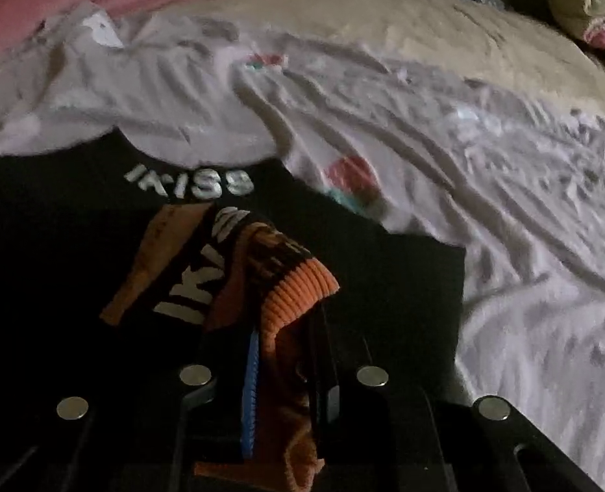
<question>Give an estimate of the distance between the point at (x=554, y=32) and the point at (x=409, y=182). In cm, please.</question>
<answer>138.2</answer>
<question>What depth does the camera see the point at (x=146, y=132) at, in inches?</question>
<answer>12.7</answer>
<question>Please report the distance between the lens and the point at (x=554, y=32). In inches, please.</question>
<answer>44.1</answer>
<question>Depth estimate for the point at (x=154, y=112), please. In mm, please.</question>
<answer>349</answer>
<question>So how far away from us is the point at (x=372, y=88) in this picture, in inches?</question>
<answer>17.6</answer>
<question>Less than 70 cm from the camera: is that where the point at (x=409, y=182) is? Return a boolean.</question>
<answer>true</answer>
